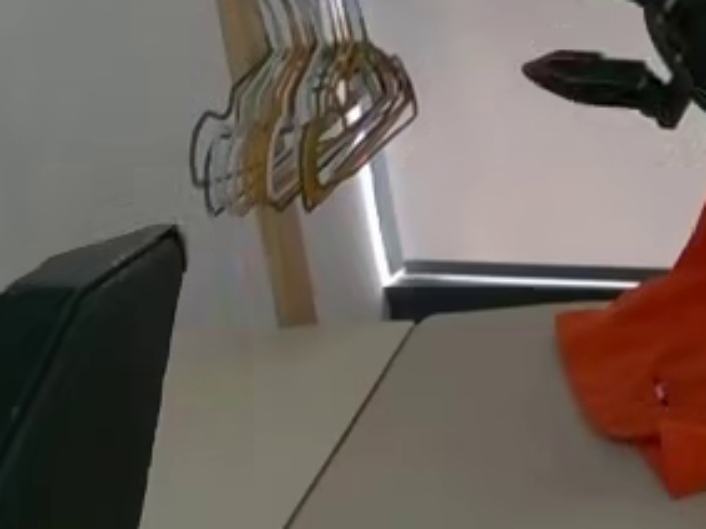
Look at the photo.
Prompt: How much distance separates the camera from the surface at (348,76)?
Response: around 833 millimeters

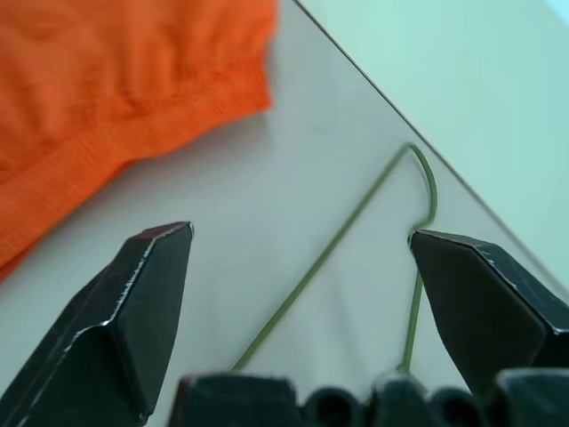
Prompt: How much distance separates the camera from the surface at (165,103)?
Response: around 164 millimeters

